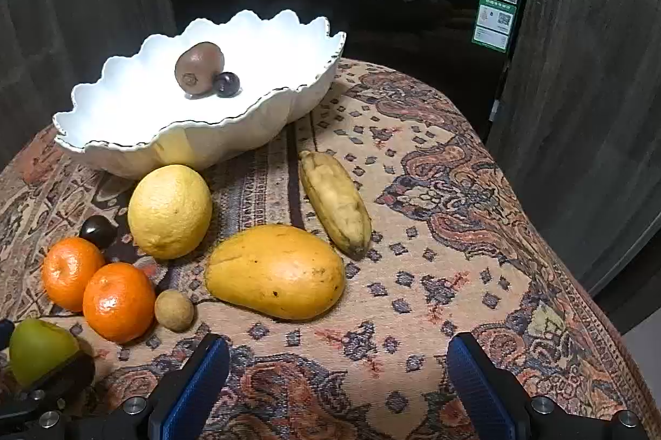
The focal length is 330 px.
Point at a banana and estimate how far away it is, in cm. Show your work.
Position in the image: (337, 202)
Edges: (316, 212), (357, 191)
Apparent span = sqrt((357 - 316)^2 + (212 - 191)^2) = 46 px
Physical span ≈ 2.8 cm
Depth = focal length * physical span / apparent span = 330 * 2.8 / 46 = 20.1 cm
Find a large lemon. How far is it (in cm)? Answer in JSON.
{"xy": [172, 204], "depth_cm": 16.7}
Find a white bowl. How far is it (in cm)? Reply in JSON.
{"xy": [130, 124], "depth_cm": 28.9}
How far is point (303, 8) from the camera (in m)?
0.393
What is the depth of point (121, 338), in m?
0.149
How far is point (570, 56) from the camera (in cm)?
27.5
